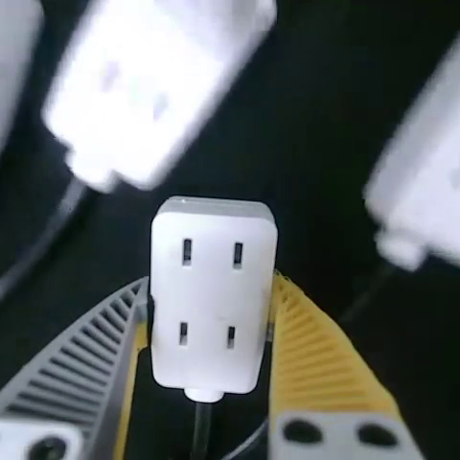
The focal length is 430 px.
How far off is the white socket block located at <213, 249> from whoever took this picture? Report lengths in mm.

110

How wide is the white socket block located at <213, 249>, for grasping purposes? Report lengths in mm.

31

